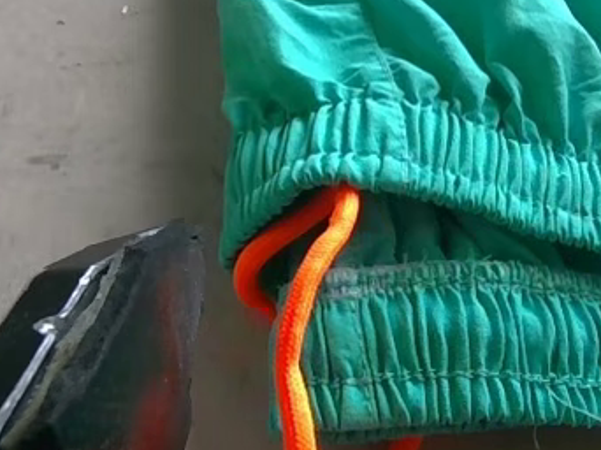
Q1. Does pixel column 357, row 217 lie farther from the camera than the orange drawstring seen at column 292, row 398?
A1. Yes.

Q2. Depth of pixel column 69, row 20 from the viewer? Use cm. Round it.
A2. Estimated at 20 cm.

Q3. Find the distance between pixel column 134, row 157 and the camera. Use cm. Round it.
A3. About 17 cm from the camera.

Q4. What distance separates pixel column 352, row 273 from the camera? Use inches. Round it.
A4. Looks like 5 in.

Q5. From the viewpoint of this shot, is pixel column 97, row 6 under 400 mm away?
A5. Yes.

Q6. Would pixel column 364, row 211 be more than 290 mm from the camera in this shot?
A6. No.

